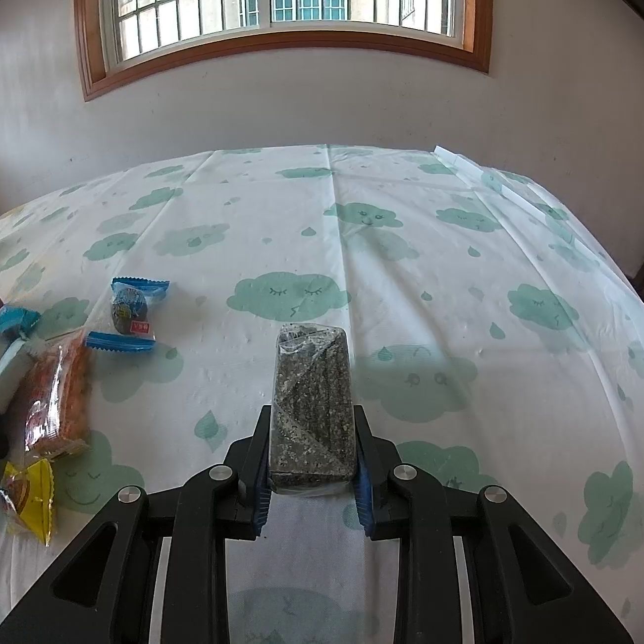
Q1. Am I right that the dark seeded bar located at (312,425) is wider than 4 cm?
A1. no

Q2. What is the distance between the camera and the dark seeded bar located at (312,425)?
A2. 9.1 cm

